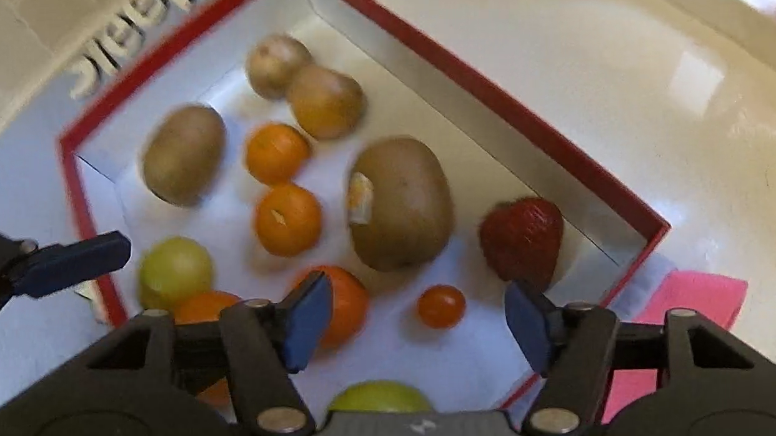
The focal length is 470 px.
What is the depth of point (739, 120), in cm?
29.0
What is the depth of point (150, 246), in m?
0.277
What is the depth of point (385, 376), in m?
0.221
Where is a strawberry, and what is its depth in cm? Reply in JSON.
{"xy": [521, 237], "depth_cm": 20.8}
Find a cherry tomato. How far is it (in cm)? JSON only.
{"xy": [442, 305], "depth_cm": 21.6}
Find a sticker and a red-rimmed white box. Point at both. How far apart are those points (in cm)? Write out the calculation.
Sticker: at (360, 198), depth: about 21.6 cm
Red-rimmed white box: at (469, 79), depth: about 22.7 cm
Difference in the image plane: about 7.8 cm
Depth difference = 22.7 - 21.6 = 1.1 cm
Straight-line distance = sqrt(difference in the image plane^2 + depth difference^2) = sqrt(7.8^2 + 1.1^2) = 7.9 cm
